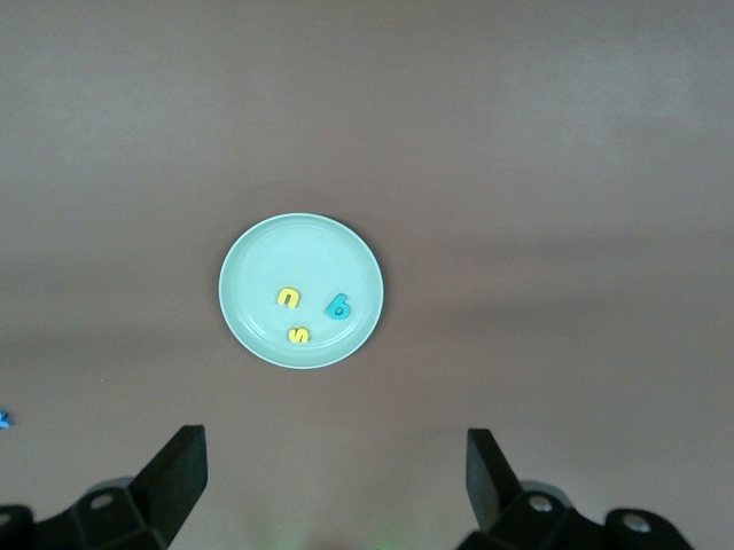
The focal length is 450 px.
Query: Locate a green plate and estimate the distance from the camera (inches). Not visible? Then just say "not visible".
Result: <263, 268>, 21.6in
Query: How far into the scene is the spot at <632, 356>, counting from the camera in inches?
Result: 24.1
Query: please estimate depth for the spot at <482, 272>
(Unit: inches)
Result: 22.4
